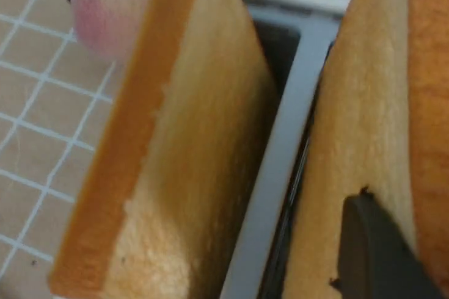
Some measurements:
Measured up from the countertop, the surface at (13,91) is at 0 millimetres.
